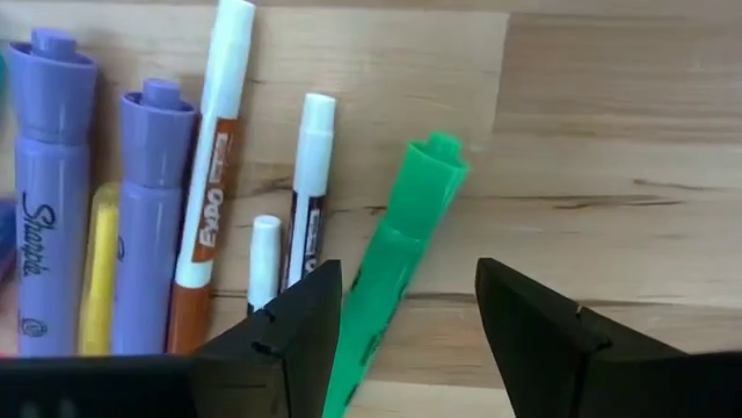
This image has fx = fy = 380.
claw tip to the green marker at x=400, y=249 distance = 0.9cm
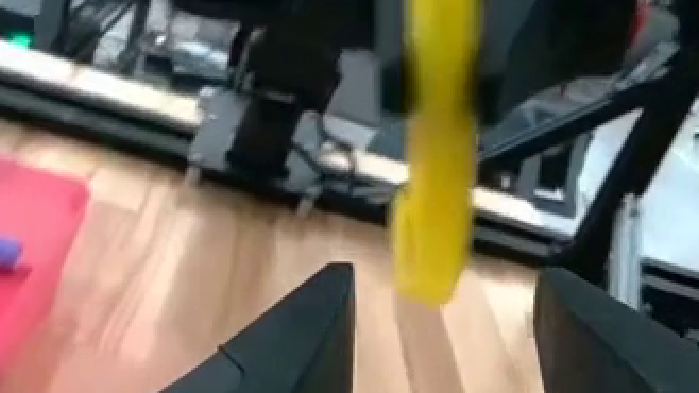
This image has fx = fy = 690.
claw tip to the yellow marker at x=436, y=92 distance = 3.5cm
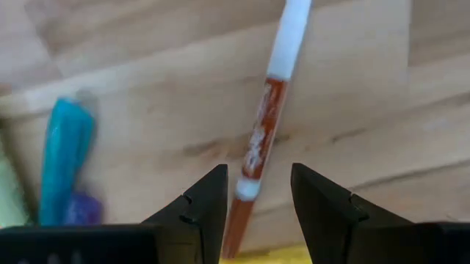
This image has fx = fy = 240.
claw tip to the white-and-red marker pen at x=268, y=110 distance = 2.9cm
